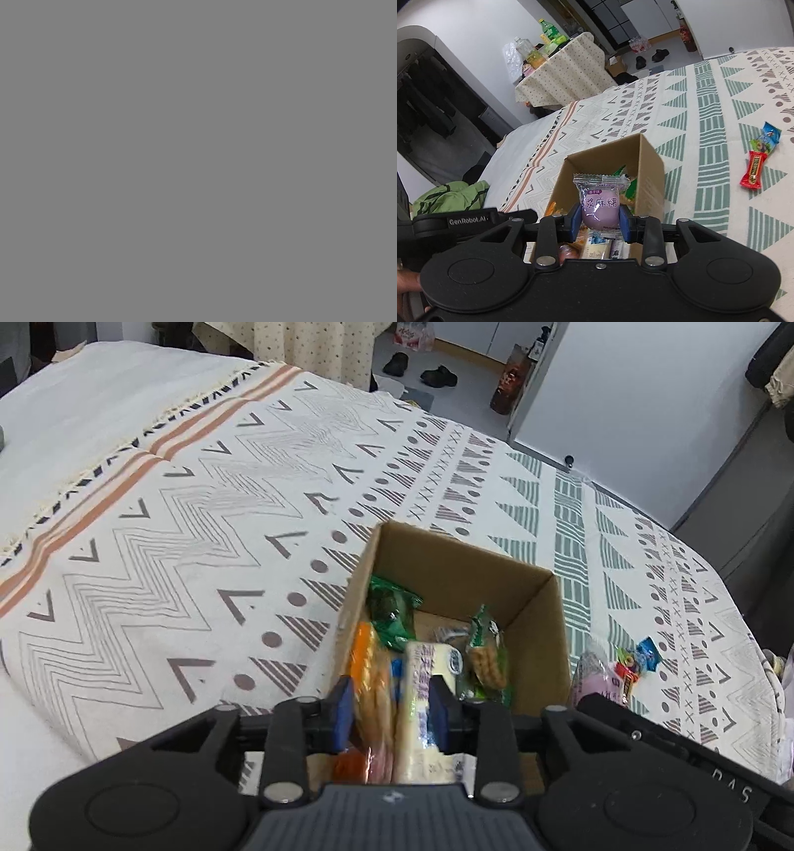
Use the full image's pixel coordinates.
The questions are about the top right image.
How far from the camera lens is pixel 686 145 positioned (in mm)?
323

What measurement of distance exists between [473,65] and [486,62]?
14.8 cm

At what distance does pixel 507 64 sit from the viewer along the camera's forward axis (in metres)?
1.526

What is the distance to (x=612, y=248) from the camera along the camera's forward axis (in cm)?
22.4

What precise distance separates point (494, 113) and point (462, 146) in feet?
2.912

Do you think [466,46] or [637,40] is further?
[637,40]

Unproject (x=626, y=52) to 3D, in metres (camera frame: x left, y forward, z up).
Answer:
(-0.404, 2.540, 1.753)

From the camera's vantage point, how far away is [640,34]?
2145 millimetres

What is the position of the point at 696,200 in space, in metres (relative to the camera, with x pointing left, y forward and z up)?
(-0.142, 0.244, -0.057)

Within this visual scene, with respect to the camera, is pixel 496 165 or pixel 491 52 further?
pixel 491 52

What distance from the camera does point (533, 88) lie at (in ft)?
3.045

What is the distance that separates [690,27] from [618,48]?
2234 millimetres

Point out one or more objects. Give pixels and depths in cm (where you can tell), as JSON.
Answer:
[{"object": "blue wrapper", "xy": [770, 135]}, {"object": "red bar", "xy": [753, 171], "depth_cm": 19.5}, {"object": "purple mochi packet", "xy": [599, 203], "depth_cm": 12.9}]

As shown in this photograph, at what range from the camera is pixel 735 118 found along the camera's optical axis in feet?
0.915

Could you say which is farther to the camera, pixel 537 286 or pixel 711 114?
pixel 711 114

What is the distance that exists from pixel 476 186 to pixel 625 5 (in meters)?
2.674

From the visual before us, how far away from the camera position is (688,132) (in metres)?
0.340

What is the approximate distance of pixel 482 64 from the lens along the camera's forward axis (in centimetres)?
132.1
